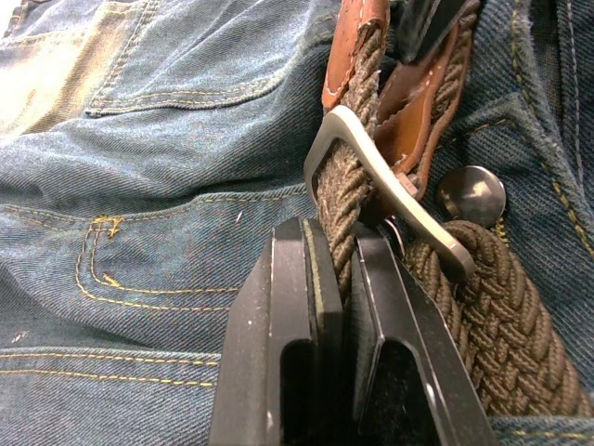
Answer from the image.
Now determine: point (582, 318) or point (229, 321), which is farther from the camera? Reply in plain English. When point (582, 318) and point (229, 321) are compared by camera distance, the farther is point (582, 318).
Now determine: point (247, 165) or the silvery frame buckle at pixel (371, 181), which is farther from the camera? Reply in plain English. When point (247, 165) and the silvery frame buckle at pixel (371, 181) are compared by camera distance, the farther is point (247, 165).
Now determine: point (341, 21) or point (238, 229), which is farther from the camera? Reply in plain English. When point (341, 21) and point (238, 229) are compared by camera distance, the farther is point (238, 229).
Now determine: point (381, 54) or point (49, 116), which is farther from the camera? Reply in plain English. When point (381, 54) and point (49, 116) are compared by camera distance, the farther is point (49, 116).
